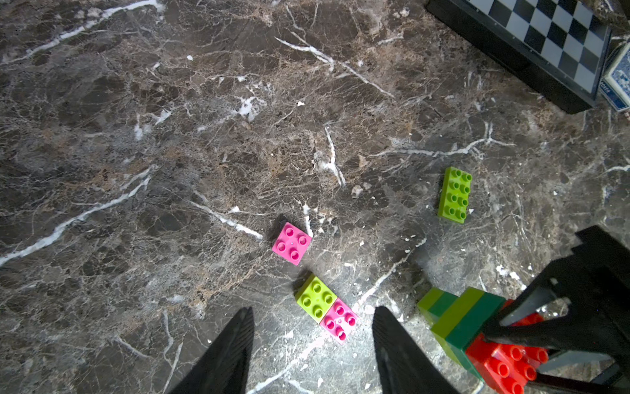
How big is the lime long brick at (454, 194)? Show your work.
True size ≈ 6.4 cm
Edge pixels: (451, 220), (459, 169)
Size in the image = sqrt((459 - 451)^2 + (220 - 169)^2) = 52 px
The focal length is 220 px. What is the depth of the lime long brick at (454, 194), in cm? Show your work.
Depth = focal length * true size / size in the image = 220 * 6.4 / 52 = 27.1 cm
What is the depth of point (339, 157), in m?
0.27
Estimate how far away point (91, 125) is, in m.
0.23
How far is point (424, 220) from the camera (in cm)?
28.3
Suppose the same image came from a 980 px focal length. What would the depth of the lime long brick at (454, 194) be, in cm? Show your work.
Depth = focal length * true size / size in the image = 980 * 6.4 / 52 = 120.6 cm
